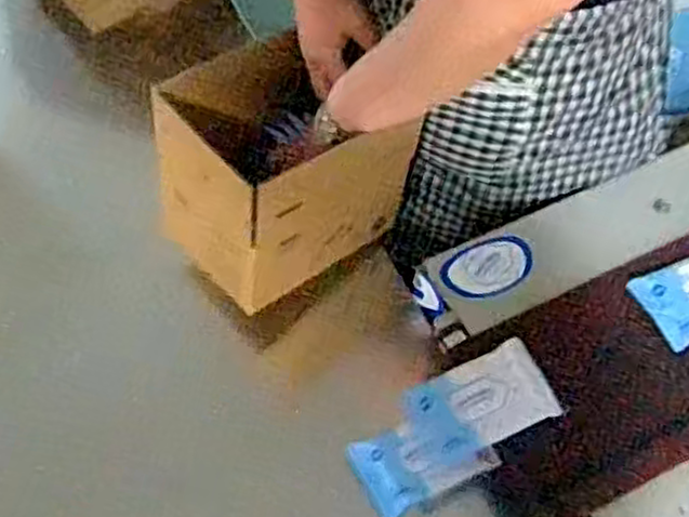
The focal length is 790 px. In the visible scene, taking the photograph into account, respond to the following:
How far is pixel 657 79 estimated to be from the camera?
2.856ft

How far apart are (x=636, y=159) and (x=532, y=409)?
1.165 ft

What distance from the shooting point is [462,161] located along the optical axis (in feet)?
2.925

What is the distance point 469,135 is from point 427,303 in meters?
0.190

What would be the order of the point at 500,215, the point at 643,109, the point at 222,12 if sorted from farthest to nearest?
the point at 222,12, the point at 500,215, the point at 643,109

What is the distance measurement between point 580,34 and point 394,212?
28.8 cm

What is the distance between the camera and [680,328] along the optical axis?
81.2cm

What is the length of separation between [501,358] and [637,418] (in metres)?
0.155

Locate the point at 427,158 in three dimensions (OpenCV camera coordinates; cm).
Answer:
(9.6, -11.4, 90.8)

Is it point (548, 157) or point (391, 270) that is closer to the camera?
point (548, 157)

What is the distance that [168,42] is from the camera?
4.012 feet

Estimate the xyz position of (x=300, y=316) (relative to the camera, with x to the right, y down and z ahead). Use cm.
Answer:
(-5.8, 7.7, 103.1)

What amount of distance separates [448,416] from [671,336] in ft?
0.836

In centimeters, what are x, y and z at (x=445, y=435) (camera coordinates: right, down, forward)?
(9.7, 17.0, 74.7)

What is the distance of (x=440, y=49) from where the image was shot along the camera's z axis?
0.696m

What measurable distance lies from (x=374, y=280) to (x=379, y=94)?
0.313 m

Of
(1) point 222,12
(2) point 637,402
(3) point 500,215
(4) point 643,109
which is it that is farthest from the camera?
(1) point 222,12

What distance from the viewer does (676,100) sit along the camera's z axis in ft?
4.697

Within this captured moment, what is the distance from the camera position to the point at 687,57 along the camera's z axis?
1489 mm

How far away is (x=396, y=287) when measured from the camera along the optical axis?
97.9 cm

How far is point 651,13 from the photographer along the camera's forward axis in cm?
80.0

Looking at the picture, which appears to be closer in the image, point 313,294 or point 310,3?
point 310,3

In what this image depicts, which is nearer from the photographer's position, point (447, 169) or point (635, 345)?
point (635, 345)
